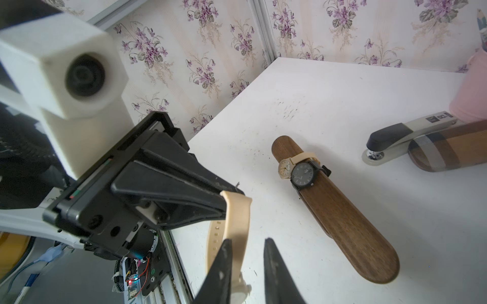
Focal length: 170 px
Q1. In the camera view, does sliding the stapler away from the black-dialled watch at (307, 169) mean moving it right or left?
A1. Right.

Q2. With a depth crop keeping only points farther than some threshold, which of the cream watch at (232, 228) or the black-dialled watch at (307, 169) could be kept while the other is removed?
A2. The black-dialled watch.

Q3. To centre the plaid case at (435, 150) in the photo, should the plaid case at (435, 150) be slid right or left, as seen from the camera?
A3. Left.

Q4. Packing a shelf left to right in the order shown in the photo, does the stapler go in before or after the black-dialled watch at (307, 169)?
A4. After.

Q5. Suppose the lens is sharp at the distance of the stapler. Is the cream watch at (232, 228) blurry from being behind the focus or in front of the focus?
A5. In front of the focus.

